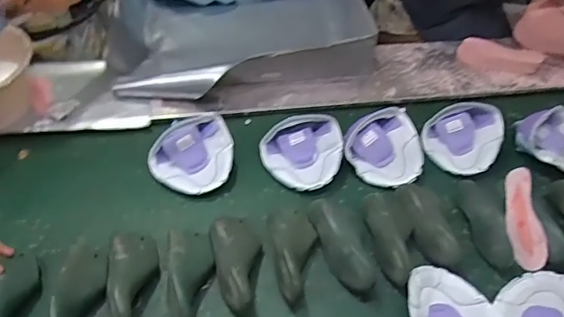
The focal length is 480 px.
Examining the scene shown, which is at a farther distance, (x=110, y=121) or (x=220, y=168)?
(x=110, y=121)

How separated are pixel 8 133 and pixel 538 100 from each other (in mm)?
1302

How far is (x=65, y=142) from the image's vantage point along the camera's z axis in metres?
1.113

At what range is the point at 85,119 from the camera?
113.9cm

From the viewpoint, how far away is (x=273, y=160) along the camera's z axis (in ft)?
3.455

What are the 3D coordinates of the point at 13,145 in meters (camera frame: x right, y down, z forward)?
(-0.593, -0.028, 1.103)

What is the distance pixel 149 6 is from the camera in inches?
57.37

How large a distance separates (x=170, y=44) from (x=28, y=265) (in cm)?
70.4

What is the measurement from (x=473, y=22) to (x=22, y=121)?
4.069 feet

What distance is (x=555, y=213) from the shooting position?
97.9cm

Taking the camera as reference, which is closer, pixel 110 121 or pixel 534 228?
pixel 534 228

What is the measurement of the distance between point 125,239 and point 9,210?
0.884 ft

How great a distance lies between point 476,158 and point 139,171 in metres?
0.737

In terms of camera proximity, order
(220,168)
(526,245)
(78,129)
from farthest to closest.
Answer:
1. (78,129)
2. (220,168)
3. (526,245)

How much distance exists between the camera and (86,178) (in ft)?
3.418

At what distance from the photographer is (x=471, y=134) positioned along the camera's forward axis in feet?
3.577

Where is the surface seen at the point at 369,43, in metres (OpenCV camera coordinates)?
(0.219, -0.285, 1.215)

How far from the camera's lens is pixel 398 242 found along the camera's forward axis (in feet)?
2.793

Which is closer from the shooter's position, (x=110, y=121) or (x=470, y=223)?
(x=470, y=223)

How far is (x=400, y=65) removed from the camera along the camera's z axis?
1320mm

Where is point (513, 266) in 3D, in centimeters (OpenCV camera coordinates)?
(43.9, 20.5, 88.9)

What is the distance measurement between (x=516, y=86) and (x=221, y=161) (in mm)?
799

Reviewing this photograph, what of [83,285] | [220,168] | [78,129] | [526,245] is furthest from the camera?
[78,129]
